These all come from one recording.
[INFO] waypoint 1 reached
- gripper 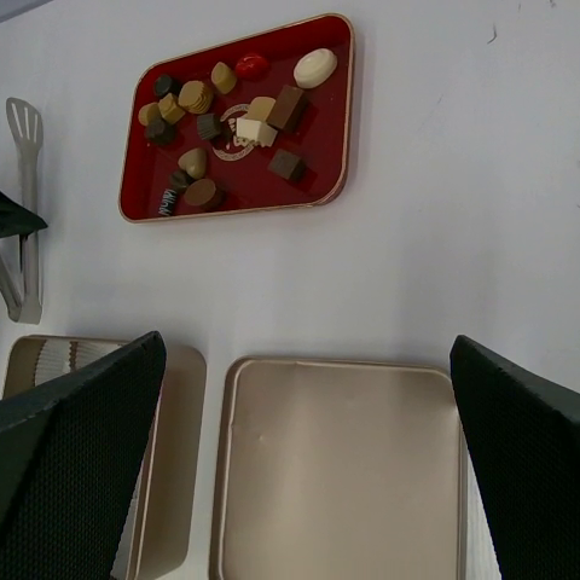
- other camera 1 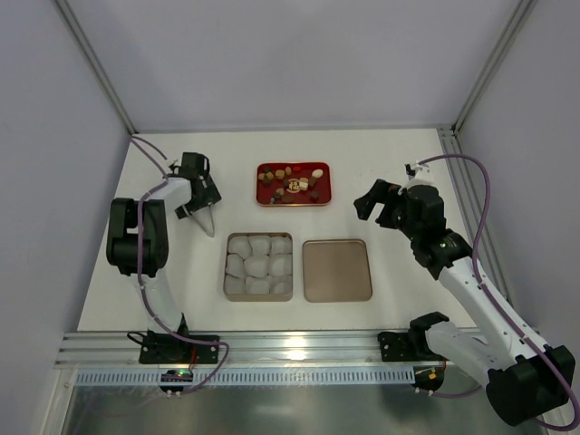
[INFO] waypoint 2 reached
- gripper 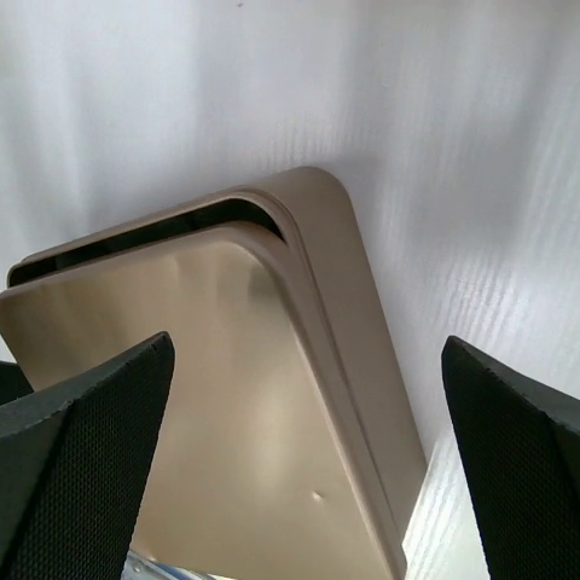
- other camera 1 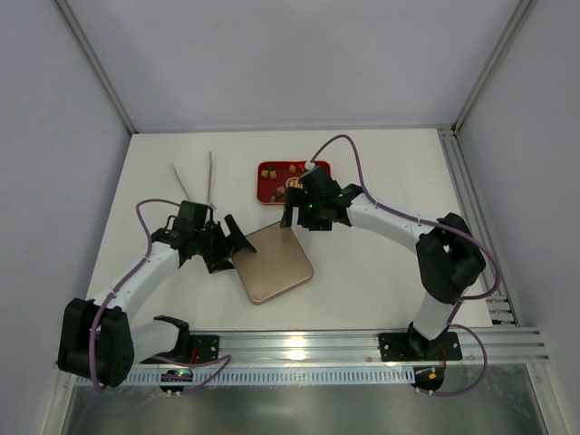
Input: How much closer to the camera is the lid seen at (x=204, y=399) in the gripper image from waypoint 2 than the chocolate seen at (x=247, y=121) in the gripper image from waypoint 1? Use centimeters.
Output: 19.6 centimetres
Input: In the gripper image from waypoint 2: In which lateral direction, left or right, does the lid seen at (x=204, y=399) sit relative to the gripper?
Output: left
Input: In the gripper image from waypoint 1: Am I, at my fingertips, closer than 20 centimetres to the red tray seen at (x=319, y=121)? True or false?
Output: false
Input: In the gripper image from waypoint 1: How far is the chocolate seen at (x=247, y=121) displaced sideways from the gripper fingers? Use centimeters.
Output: 5.5 centimetres to the left
